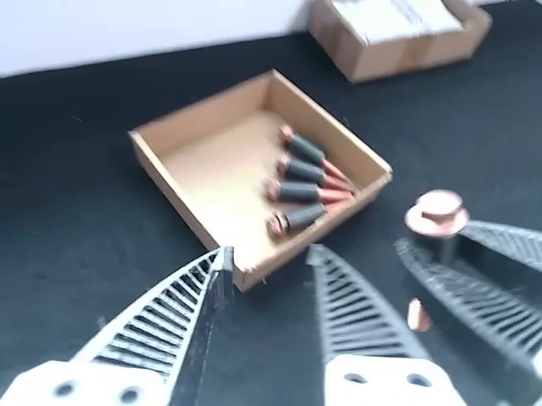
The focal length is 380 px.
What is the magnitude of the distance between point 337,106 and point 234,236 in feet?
0.658

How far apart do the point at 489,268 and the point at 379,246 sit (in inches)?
6.69

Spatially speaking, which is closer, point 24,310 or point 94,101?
point 24,310

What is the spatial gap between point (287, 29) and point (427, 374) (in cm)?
47.9

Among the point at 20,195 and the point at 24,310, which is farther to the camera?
the point at 20,195

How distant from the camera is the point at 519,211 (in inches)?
14.57

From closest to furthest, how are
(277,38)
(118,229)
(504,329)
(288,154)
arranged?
(504,329), (118,229), (288,154), (277,38)

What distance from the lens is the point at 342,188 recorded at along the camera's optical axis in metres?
0.359

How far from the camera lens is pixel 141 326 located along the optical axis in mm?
88

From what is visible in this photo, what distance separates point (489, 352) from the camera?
12.7cm

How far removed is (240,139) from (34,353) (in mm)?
238

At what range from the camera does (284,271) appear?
0.305 metres

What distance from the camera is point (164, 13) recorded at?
1.324 feet

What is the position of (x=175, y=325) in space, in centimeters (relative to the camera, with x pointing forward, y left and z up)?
(9.0, 2.1, -3.0)

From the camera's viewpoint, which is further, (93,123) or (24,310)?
(93,123)

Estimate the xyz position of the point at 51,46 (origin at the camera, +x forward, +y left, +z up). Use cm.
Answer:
(37.7, 20.8, 14.9)

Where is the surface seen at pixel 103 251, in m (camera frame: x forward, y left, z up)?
(0.297, 0.123, -0.041)

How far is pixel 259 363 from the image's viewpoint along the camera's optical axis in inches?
10.41

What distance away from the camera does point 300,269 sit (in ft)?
1.010

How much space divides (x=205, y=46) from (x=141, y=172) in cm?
19.7

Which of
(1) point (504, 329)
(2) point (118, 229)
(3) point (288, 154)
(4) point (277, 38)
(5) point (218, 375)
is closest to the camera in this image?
(1) point (504, 329)

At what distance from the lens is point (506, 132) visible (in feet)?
1.414

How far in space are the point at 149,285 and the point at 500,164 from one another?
1.199 ft
